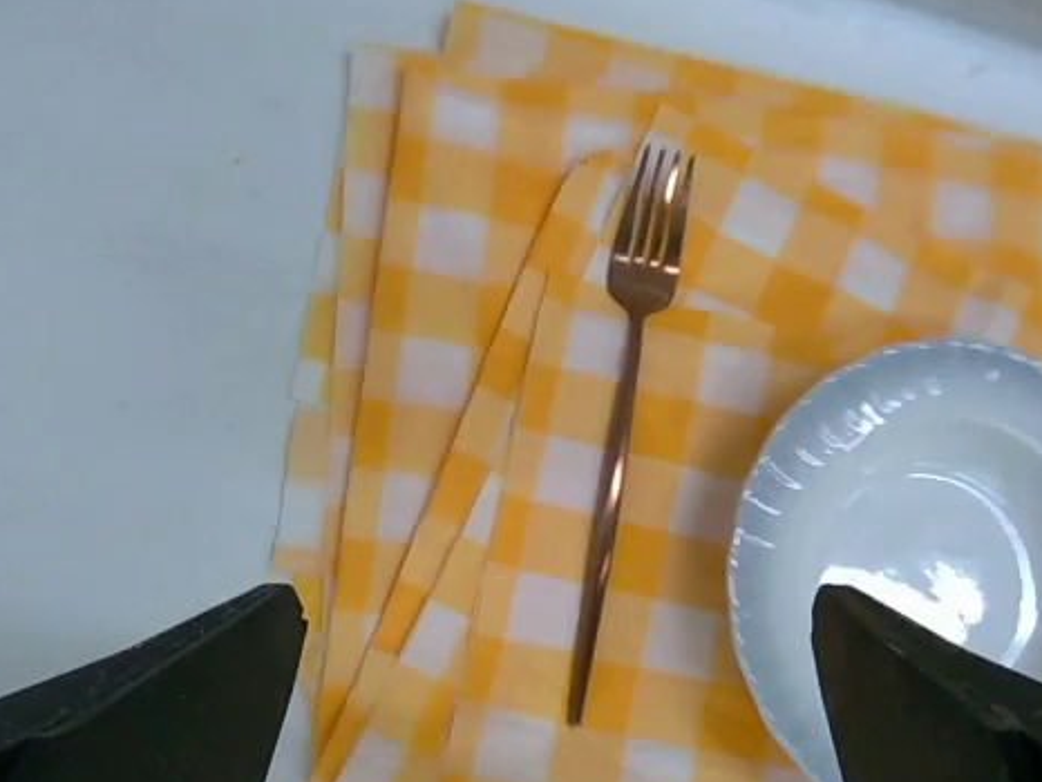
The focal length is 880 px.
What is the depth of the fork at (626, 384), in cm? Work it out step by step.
Actual size ≈ 22.1 cm
Edges: (578, 723), (660, 150)
Size in pixels = sqrt((660 - 578)^2 + (723 - 150)^2) = 579 px
Distance = focal length * actual size / size in pixels = 880 * 22.1 / 579 = 33.6 cm
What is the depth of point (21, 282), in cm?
30.5
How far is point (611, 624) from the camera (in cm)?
31.6
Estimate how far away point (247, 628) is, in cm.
12.4
